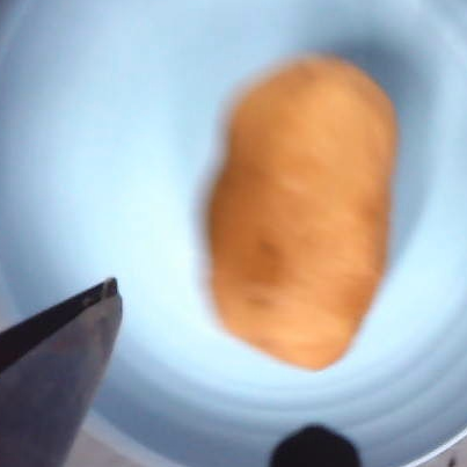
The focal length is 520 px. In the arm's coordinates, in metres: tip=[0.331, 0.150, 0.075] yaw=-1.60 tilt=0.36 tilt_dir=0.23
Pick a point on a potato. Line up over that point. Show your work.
Potato: at (301, 210)
Spot straight below the gripper: (310, 284)
Gap right in the picture ≈ -0.003 m
Gap up in the picture ≈ 0.020 m
Picture right, in the arm's axes = (cos(yaw), sin(yaw)) = (cos(-1.60), sin(-1.60)) = (-0.029, -1.000)
Picture up, in the arm's axes = (-sin(yaw), cos(yaw)) = (1.000, -0.029)
Move = gap right × picture right + gap up × picture up = -0.003 × (-0.029, -1.000) + 0.020 × (1.000, -0.029) = (0.020, 0.002) m
Target = tip + move = (0.331, 0.150) + (0.020, 0.002) = (0.351, 0.152) m
Length of the move = √(0.020² + 0.002²) = 0.02010 m
Already lined up (within 0.02 m)? 0.02010 ≥ 0.02, so no
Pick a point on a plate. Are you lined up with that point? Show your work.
Plate: at (43, 147)
Spot straight below the gripper: (310, 284)
Gap right in the picture ≈ -0.099 m
Gap up in the picture ≈ 0.039 m
Picture right, in the arm's axes = (cos(yaw), sin(yaw)) = (cos(-1.60), sin(-1.60)) = (-0.029, -1.000)
Picture up, in the arm's axes = (-sin(yaw), cos(yaw)) = (1.000, -0.029)
Move = gap right × picture right + gap up × picture up = -0.099 × (-0.029, -1.000) + 0.039 × (1.000, -0.029) = (0.042, 0.098) m
Target = tip + move = (0.331, 0.150) + (0.042, 0.098) = (0.373, 0.248) m
Length of the move = √(0.042² + 0.098²) = 0.107 m
Lined up (within 0.02 m)? 0.107 ≥ 0.02, so no
